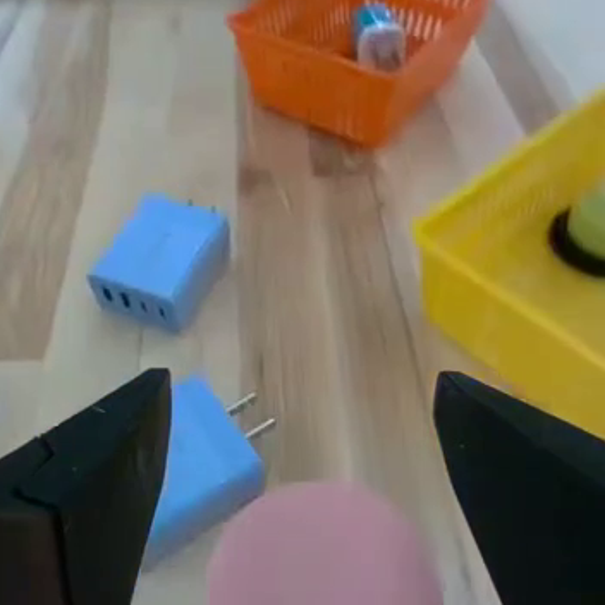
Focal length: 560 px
Operator: Any idea how wide the blue charger seen at (157,270) is in cm? Just the number.
Robot: 4.9
Operator: Estimate the distance between the camera and the blue charger seen at (157,270). Use cm. Just the number.
Robot: 24.4
